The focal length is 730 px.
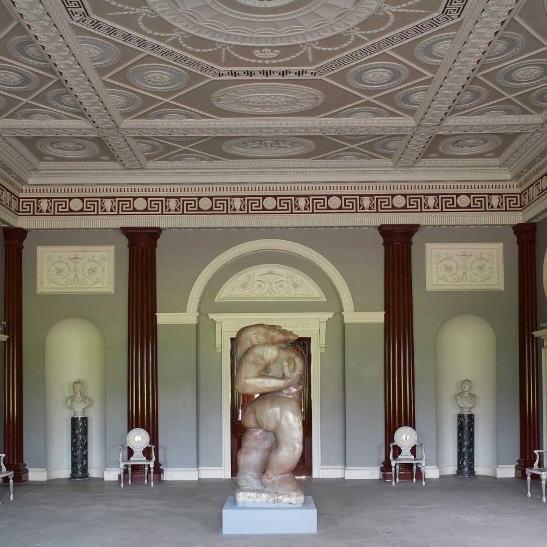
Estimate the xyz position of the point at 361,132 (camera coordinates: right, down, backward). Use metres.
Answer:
(1.24, -1.99, -10.32)

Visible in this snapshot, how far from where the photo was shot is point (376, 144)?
1116cm

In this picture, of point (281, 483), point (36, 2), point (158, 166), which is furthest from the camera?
point (158, 166)

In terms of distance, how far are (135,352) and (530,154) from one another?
7110mm

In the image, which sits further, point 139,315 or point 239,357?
point 139,315

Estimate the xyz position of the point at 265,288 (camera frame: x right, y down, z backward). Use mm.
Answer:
(-133, 261, -12820)

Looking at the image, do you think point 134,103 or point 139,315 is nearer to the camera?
point 134,103

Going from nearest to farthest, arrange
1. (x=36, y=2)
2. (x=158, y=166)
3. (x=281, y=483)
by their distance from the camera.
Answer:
(x=36, y=2)
(x=281, y=483)
(x=158, y=166)

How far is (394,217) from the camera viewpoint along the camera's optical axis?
12516 mm

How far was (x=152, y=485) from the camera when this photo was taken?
1162 centimetres

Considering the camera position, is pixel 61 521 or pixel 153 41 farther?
pixel 61 521

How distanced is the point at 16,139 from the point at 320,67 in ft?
16.3

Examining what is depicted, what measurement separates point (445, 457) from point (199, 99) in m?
7.71

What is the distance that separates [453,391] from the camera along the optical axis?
43.3 ft

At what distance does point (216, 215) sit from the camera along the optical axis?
12.6 metres

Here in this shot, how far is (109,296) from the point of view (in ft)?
41.5

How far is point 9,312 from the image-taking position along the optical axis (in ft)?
40.3

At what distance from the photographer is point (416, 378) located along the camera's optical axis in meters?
12.5

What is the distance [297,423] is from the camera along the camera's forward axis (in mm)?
8156

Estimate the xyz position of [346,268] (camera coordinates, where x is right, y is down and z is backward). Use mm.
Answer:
(1270, -90, -12703)

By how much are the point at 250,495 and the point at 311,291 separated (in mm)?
5234

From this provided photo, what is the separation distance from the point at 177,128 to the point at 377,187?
3.94 meters

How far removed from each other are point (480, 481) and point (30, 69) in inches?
361
